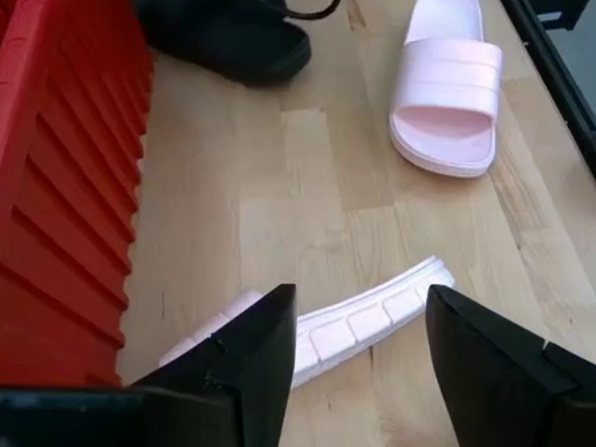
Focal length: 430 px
### On the image's horizontal axis, does the pink slide near <445, 106> fall left or right of the bin near <17, 65>?
[A] right [B] left
[A] right

### To get the pink slide near <445, 106> over to the bin near <17, 65>, would it have to move closer to the camera or farther from the camera?
[A] closer [B] farther
[A] closer

